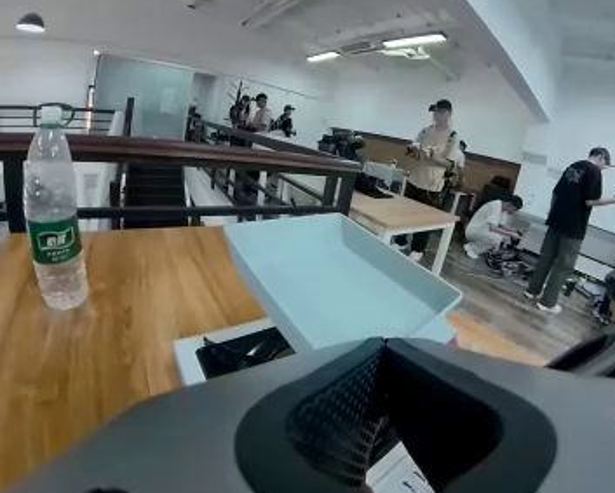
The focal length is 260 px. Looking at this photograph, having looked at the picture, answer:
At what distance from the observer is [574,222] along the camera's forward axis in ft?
5.19

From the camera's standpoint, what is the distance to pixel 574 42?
1.68m

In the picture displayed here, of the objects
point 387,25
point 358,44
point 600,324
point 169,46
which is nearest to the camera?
point 600,324

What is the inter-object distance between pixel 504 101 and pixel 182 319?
4950 mm

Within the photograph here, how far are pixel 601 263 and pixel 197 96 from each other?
8.11m

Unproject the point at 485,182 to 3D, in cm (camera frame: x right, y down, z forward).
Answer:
(298.4, -106.4, 369.1)

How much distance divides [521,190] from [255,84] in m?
5.79

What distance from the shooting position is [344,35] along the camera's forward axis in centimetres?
419.1

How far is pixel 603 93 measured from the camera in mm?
1728

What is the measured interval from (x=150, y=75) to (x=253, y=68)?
86.60 inches

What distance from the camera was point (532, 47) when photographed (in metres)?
1.49

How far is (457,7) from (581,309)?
310.6 centimetres

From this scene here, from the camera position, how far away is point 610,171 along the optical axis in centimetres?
187.2

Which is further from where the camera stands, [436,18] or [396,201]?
[436,18]

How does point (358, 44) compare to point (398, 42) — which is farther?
point (358, 44)

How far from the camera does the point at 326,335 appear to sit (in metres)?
0.22

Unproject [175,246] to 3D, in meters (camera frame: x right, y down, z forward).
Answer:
(-0.355, 0.005, 0.709)

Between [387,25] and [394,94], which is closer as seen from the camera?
[387,25]

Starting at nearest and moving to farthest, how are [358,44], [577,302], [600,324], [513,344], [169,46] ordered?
[513,344] < [600,324] < [577,302] < [358,44] < [169,46]

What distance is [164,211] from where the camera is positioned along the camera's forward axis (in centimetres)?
89.5

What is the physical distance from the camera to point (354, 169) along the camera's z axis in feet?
3.92

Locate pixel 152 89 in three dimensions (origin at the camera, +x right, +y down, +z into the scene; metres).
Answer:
(-3.424, -3.095, 4.833)

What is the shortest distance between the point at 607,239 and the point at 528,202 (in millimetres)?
1273
